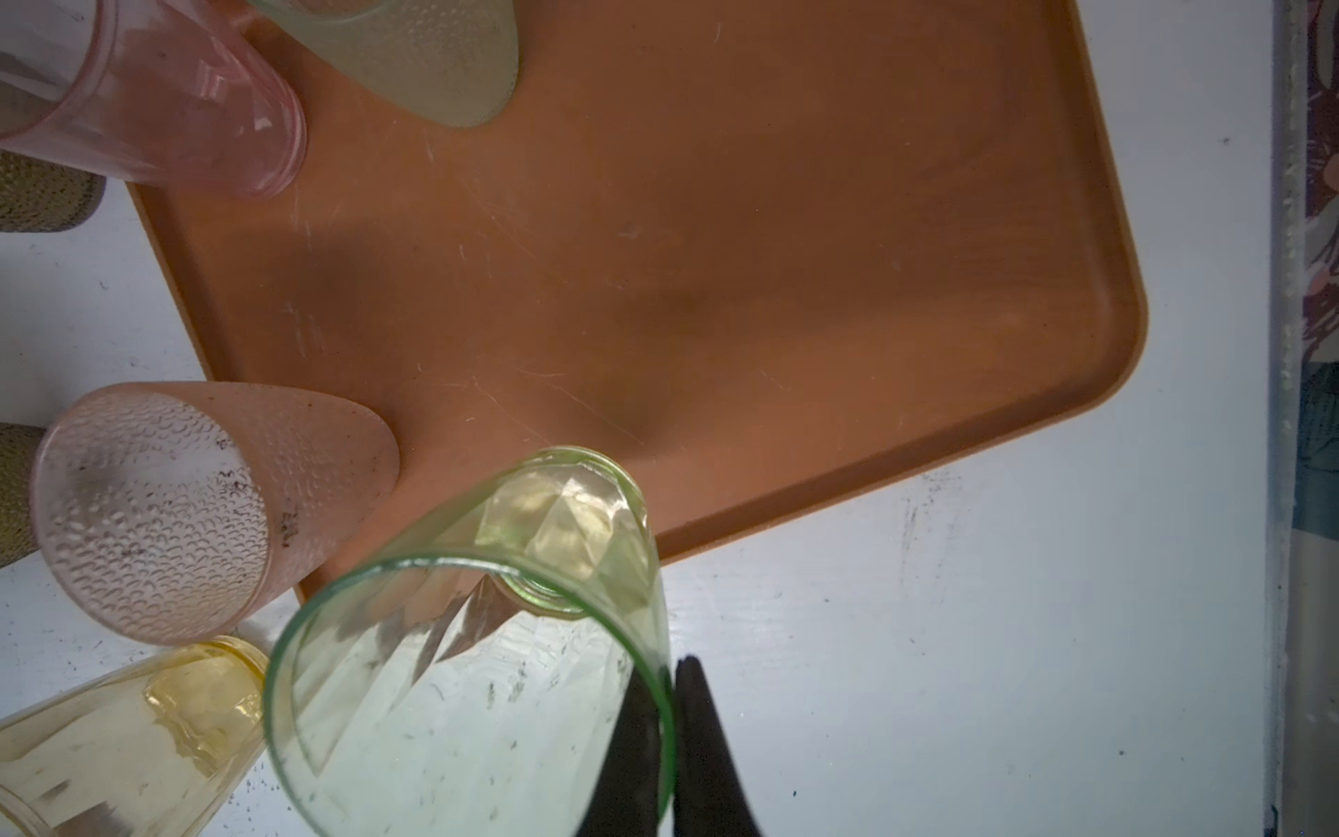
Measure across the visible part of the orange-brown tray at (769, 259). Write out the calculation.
True span: about 39.5 cm
Edge pixels: (179, 300), (1127, 235)
Apparent span = sqrt((1127 - 179)^2 + (300 - 235)^2) = 950 px
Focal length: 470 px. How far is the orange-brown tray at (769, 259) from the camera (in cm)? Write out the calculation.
Distance from the camera = focal length * true span / apparent span = 470 * 39.5 / 950 = 19.5 cm
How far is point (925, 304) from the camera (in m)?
0.201
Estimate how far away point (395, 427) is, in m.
0.211
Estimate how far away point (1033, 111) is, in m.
0.192
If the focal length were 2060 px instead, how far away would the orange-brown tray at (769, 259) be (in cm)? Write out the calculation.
Distance from the camera = focal length * true span / apparent span = 2060 * 39.5 / 950 = 85.7 cm
